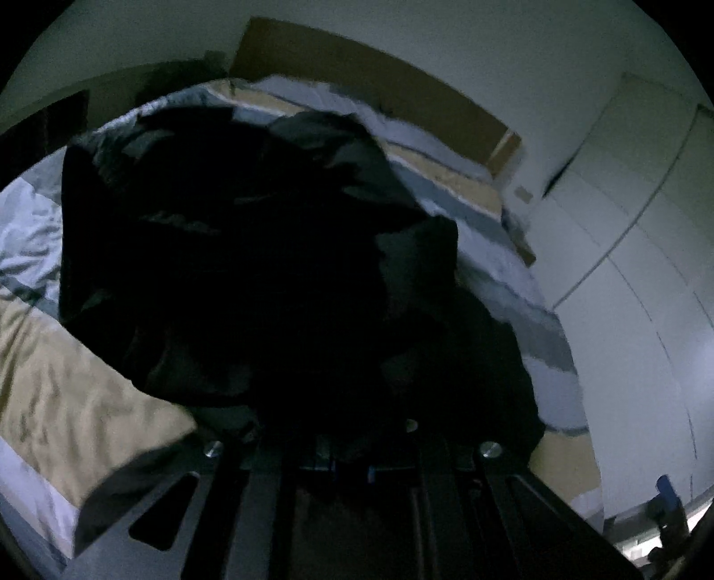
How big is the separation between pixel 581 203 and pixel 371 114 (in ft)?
4.857

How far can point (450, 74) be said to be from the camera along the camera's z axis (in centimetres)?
115.6

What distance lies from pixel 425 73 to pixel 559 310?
64.71 inches

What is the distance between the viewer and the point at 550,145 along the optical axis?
1.359 meters

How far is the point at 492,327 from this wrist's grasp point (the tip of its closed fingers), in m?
0.412

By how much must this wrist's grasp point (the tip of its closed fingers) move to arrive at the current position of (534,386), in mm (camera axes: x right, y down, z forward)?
(391, 152, 356)

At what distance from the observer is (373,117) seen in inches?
47.65

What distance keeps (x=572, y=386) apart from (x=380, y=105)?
1635 millimetres

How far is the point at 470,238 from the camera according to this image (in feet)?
2.835

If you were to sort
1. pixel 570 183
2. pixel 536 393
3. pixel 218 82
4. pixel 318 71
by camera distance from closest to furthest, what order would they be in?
1. pixel 536 393
2. pixel 218 82
3. pixel 318 71
4. pixel 570 183

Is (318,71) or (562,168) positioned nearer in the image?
(318,71)

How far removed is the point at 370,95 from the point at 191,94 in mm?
988

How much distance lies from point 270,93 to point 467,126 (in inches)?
46.03

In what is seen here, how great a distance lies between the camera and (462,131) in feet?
4.549

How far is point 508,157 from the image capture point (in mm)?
1448

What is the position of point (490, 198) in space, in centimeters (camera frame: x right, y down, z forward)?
(74.0, -56.1, 129.8)

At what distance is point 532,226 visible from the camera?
1.752 m

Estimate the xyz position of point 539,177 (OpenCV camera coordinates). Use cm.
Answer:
(137.7, -92.2, 156.6)

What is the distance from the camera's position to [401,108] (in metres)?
1.325

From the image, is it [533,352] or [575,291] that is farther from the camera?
[575,291]

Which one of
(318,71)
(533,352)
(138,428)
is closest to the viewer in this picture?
(138,428)

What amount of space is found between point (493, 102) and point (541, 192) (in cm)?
81.6

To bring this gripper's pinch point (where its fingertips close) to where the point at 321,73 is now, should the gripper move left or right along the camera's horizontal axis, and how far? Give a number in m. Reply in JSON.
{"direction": "left", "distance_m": 0.195}

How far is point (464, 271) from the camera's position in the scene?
2.165ft

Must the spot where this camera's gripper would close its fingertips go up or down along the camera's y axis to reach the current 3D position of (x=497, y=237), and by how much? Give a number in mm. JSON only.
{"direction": "up", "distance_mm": 313}

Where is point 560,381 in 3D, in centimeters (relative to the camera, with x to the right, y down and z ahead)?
(55.3, 21.6, 56.4)

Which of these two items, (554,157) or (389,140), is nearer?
(389,140)
